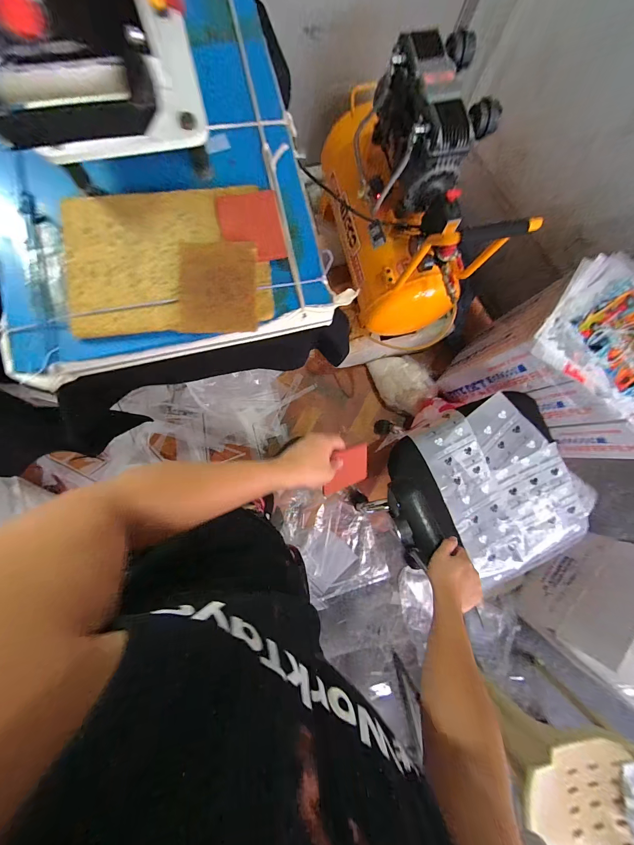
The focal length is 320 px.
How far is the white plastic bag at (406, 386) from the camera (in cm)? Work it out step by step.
Endpoints: (387, 357), (415, 416)
Physical size: about 28.2 cm
Size in pixels = sqrt((415 - 387)^2 + (416 - 357)^2) = 65 px
Distance = focal length * physical size / size in pixels = 320 * 28.2 / 65 = 138.8 cm
